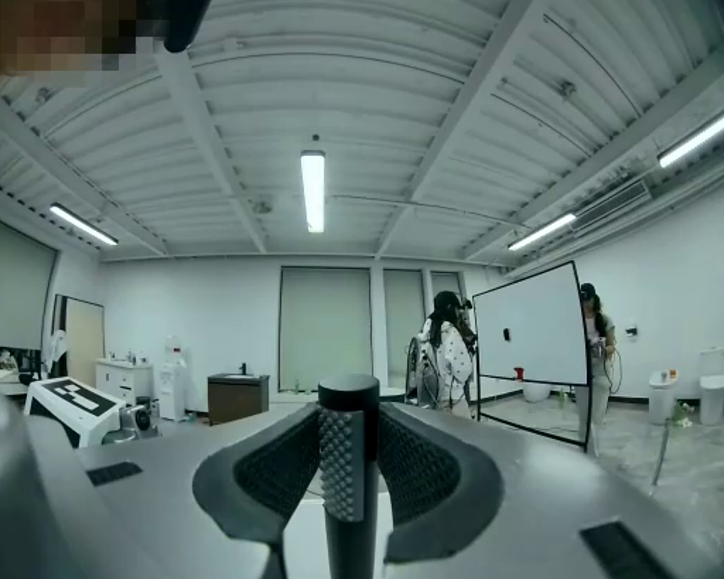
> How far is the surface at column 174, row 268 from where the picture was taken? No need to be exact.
It's about 15 feet away.
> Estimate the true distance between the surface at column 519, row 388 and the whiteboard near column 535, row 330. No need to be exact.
approx 13 feet
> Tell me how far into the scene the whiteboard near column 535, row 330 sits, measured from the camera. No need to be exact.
Roughly 8 feet.
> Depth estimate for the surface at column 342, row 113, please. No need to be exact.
Its depth is about 8 feet.
